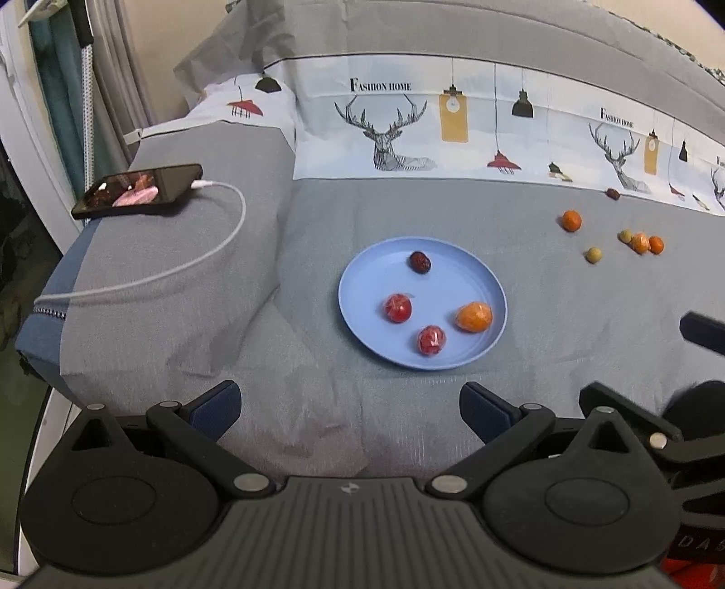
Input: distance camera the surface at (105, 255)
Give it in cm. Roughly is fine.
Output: The surface at (105, 255) sits about 24 cm away.
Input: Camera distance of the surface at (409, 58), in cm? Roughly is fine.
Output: Close to 55 cm.
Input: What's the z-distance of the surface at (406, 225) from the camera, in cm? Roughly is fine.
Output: That's 50 cm.
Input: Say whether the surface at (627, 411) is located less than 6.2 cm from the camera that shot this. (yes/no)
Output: no
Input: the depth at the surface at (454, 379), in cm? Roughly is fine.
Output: I'd say 33 cm.
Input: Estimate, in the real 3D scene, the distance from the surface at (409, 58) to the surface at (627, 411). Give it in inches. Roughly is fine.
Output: I'd say 28 in.
